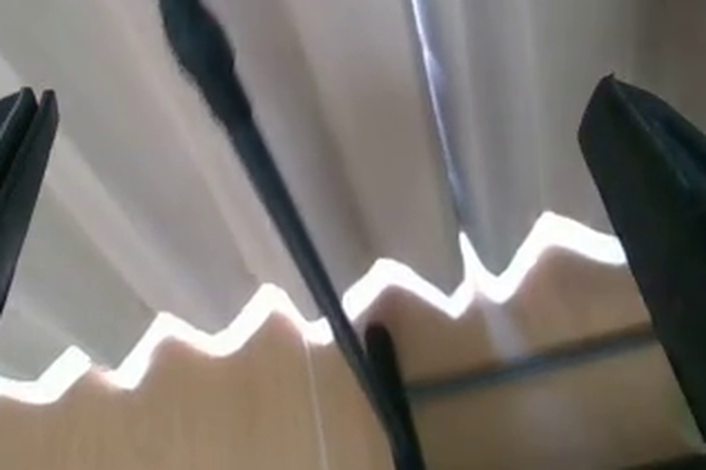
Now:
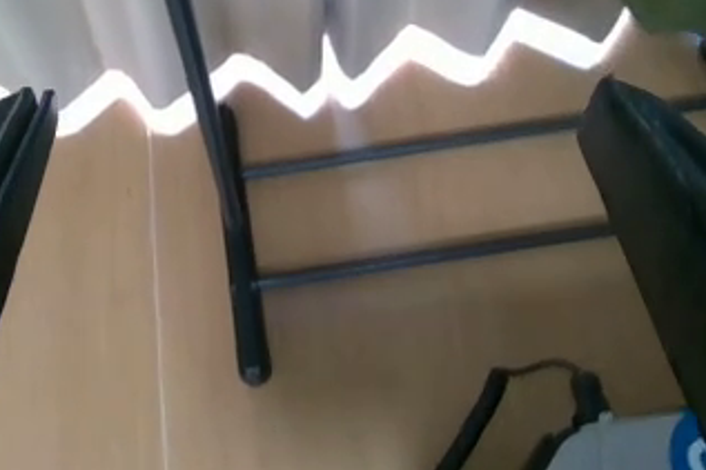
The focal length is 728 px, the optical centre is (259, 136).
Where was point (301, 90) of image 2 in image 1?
[448, 292]
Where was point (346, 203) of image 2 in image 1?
[515, 421]
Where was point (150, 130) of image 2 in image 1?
[308, 346]
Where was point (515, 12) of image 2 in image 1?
hidden
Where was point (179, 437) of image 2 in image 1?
out of view
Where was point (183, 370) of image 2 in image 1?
out of view
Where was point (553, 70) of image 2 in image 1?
out of view
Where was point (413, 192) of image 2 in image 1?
[583, 401]
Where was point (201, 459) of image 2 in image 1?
out of view
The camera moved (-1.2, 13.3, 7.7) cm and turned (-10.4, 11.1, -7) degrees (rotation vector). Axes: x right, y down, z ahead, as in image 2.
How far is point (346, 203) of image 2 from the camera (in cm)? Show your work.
Match in image 1: (515, 421)
Lens distortion: small
Corrected for the turn = (515, 421) rotated by (10.4, -11.1, 7) degrees = (331, 286)
Shift in y = 286 − 203 = 83 px
Pixels from centre = 286 − 136 = 150 px
Depth = (focal length × move down − pixels from centre × move ahead) / shift = (728 × 13.3 − 150 × 7.7) / 83 = (9682.4 − 1155) / 83 = 8527.4 / 83 = 102.7 cm
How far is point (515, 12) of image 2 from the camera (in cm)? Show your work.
Match in image 1: hidden, so can't triangulate
Depth ≈ 104.7 cm
